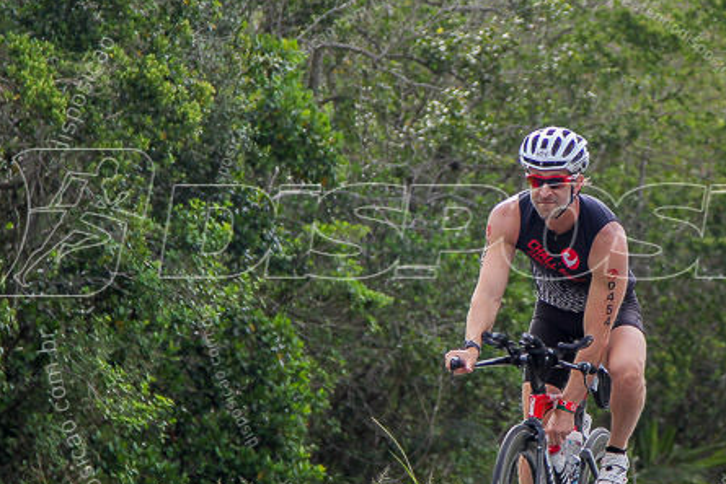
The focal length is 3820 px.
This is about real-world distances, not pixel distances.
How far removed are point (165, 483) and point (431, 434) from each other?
9.83m

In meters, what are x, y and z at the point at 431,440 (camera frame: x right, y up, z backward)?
(0.87, -2.53, -48.60)

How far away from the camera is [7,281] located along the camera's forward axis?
3678cm

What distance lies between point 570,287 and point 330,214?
2635cm

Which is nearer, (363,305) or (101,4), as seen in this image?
(101,4)

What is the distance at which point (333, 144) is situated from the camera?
41.9 meters

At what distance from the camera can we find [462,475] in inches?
1892

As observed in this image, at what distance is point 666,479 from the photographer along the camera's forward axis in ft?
177

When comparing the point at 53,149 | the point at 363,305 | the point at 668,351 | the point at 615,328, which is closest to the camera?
the point at 615,328

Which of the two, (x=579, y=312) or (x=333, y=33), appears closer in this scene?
(x=579, y=312)

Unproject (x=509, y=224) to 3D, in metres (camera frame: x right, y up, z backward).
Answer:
(0.68, 0.08, -17.82)

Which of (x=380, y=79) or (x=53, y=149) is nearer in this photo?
(x=53, y=149)

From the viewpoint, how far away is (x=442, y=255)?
4750cm

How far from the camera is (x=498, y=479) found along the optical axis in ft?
54.0

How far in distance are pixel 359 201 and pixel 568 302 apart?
2725cm

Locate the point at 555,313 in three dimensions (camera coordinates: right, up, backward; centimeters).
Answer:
(93, -35, -1849)

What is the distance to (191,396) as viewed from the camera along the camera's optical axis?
40833mm

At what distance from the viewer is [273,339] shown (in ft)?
133

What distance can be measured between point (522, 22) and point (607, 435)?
31.2 meters

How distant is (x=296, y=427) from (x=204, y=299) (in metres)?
2.33

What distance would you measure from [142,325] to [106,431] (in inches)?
50.4

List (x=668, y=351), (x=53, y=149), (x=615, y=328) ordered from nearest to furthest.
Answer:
1. (x=615, y=328)
2. (x=53, y=149)
3. (x=668, y=351)

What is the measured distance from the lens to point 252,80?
40.4 m
